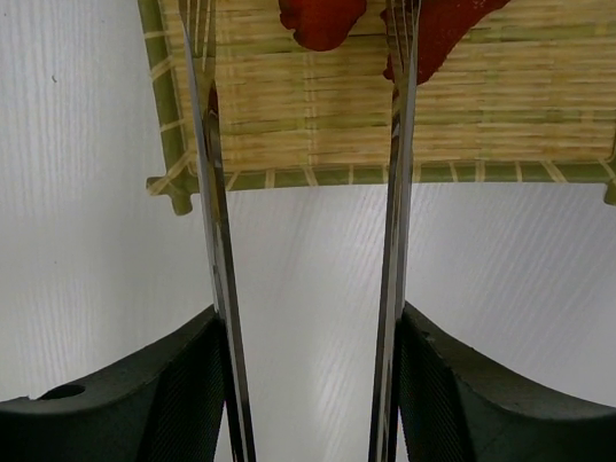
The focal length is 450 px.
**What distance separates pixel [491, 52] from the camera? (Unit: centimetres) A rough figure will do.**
roughly 19 cm

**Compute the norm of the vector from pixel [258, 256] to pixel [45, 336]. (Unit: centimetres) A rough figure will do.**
roughly 16 cm

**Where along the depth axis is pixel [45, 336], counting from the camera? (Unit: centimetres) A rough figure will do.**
roughly 29 cm

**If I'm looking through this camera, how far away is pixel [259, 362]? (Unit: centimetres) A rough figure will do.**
roughly 29 cm

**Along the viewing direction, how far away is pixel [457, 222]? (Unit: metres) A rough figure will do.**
roughly 0.23 m

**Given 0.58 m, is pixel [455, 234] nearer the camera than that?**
yes

